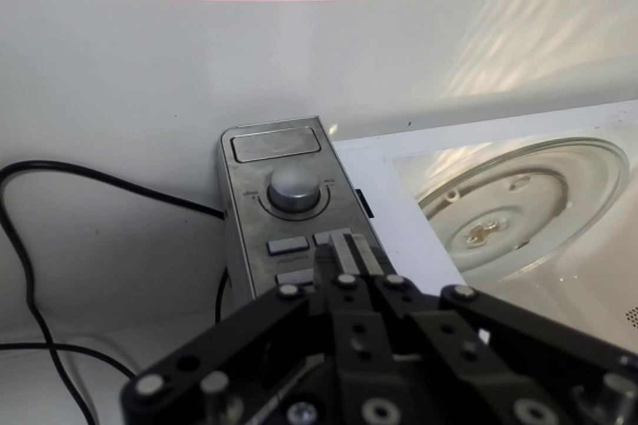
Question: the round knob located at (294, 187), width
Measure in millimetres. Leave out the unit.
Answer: 31

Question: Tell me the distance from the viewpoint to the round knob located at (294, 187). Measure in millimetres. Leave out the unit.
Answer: 242

